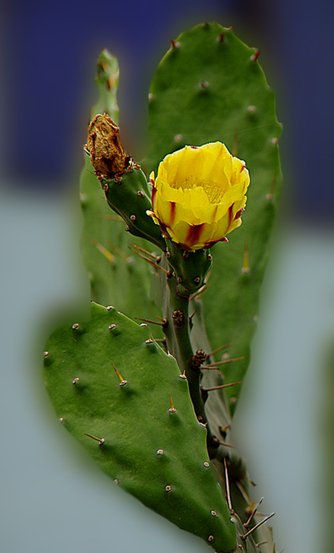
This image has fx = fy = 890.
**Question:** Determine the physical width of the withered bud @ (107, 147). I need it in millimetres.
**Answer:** It measures about 23 millimetres.

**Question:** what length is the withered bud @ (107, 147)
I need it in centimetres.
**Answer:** 4 centimetres or so.

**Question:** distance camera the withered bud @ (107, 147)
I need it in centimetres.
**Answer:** Its depth is about 58 centimetres.

